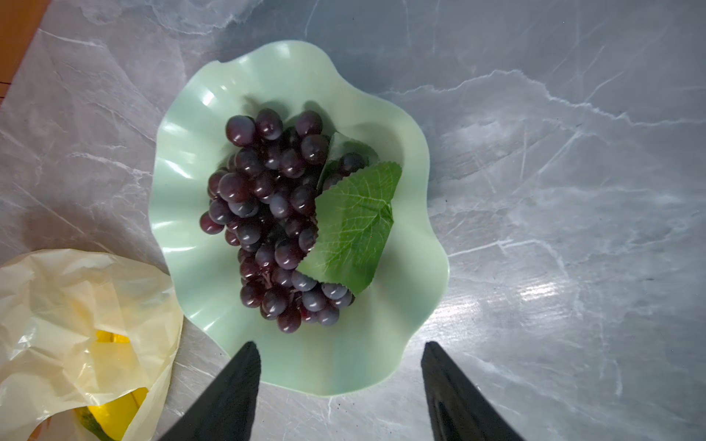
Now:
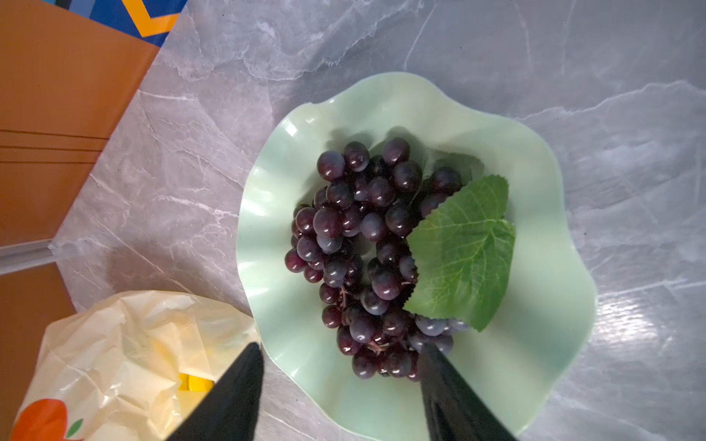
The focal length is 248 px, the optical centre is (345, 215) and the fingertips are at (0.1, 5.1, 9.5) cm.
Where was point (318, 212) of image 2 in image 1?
[224, 176]
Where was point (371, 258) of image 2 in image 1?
[282, 227]
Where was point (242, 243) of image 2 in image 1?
[157, 203]
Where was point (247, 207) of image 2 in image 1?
[163, 166]
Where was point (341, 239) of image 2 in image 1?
[255, 205]
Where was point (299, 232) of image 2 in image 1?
[213, 195]
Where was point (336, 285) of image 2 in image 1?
[252, 249]
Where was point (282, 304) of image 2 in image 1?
[201, 265]
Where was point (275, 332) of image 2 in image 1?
[193, 290]
